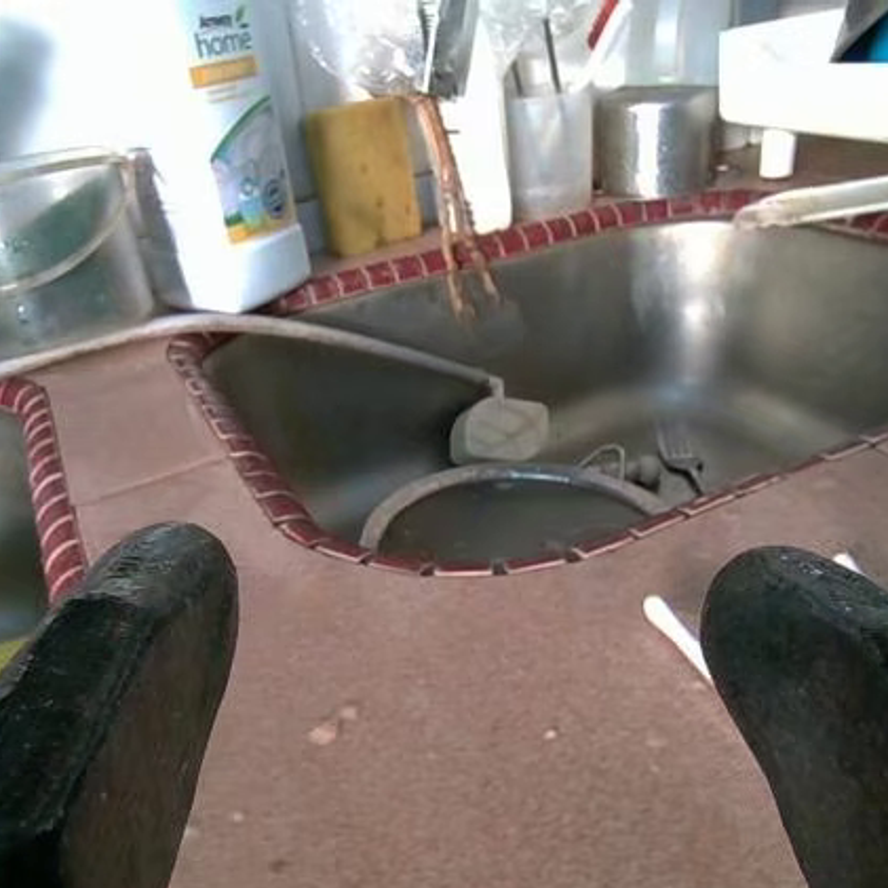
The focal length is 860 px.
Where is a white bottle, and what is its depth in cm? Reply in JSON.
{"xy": [226, 195], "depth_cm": 45.4}
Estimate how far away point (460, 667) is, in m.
0.212
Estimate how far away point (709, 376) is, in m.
0.608
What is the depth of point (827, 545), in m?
0.231
